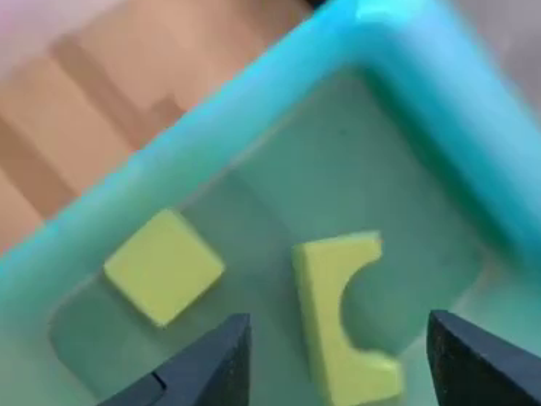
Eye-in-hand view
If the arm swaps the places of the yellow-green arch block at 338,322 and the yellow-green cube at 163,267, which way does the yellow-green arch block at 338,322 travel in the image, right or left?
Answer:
left
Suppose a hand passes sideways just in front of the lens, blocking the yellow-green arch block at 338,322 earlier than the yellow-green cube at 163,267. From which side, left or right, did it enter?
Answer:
right
